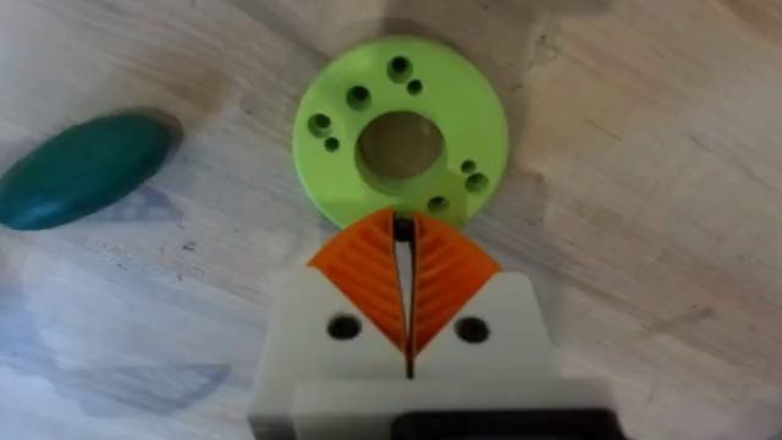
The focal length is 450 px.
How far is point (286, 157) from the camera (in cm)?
20.3
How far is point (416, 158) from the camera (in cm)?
20.2
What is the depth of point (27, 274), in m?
0.234
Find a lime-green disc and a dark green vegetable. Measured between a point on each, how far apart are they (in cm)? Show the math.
Lime-green disc: at (408, 73), depth ~ 17.1 cm
Dark green vegetable: at (102, 158), depth ~ 17.8 cm
Gap across the image ~ 12.6 cm
Depth gap = 17.8 - 17.1 = 0.7 cm
Distance = sqrt(gap across the image**2 + depth gap**2) = sqrt(12.6**2 + 0.7**2) = 12.6 cm
